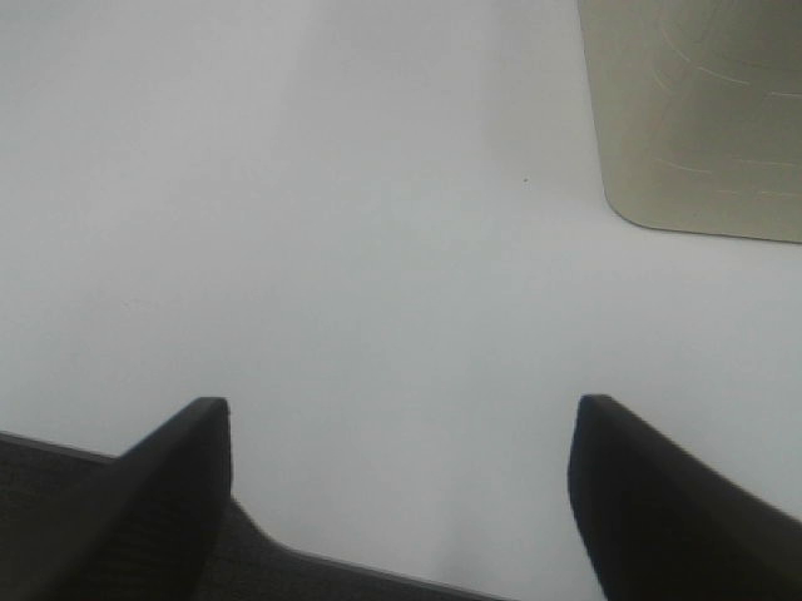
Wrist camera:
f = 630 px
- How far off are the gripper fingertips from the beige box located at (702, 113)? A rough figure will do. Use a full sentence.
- The Euclidean distance from the gripper fingertips to the beige box located at (702, 113) is 27 cm.
